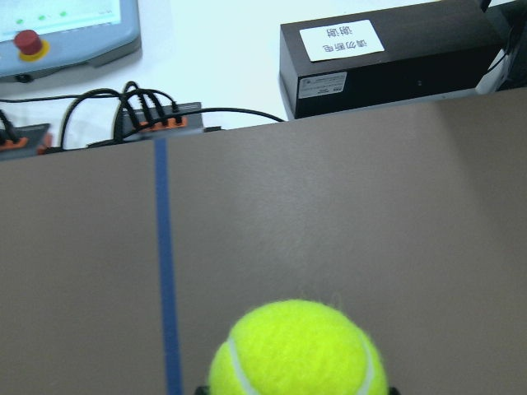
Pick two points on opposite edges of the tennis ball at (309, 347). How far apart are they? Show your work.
Real size: about 4.4 cm
Edge pixels: (220, 347), (375, 347)
Size in the image = 375 - 220 = 155 px
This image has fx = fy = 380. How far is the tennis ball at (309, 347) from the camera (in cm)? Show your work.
Depth = focal length * real size / size in the image = 380 * 4.4 / 155 = 10.8 cm
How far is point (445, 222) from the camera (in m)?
0.235
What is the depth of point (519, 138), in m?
0.265
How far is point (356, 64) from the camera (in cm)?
31.4
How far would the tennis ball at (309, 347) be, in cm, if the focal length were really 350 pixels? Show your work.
Depth = focal length * real size / size in the image = 350 * 4.4 / 155 = 9.9 cm
